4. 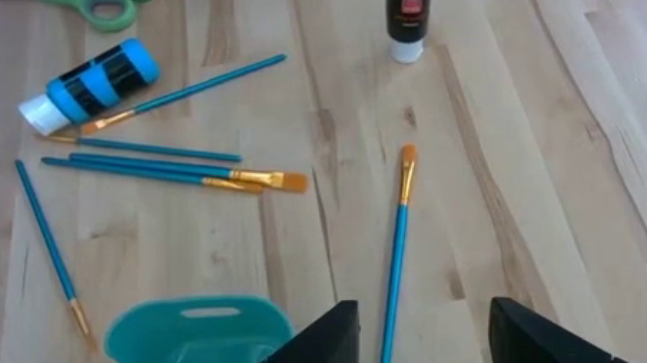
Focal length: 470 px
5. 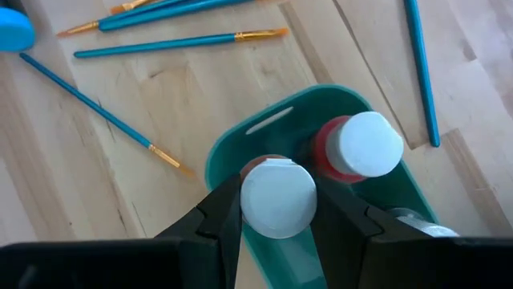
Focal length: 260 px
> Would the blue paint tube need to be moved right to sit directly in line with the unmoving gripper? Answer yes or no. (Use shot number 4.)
yes
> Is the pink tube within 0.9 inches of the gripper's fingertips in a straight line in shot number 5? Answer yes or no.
no
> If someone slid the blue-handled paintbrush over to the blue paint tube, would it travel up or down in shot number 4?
up
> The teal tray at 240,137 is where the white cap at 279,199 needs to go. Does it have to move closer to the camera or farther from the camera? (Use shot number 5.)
farther
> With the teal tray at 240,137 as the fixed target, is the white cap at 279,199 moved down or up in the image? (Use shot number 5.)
up
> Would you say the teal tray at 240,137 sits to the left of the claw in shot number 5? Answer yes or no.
yes
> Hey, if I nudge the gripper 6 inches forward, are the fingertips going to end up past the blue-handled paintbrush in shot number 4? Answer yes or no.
no
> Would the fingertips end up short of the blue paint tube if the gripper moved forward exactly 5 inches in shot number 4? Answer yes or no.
yes
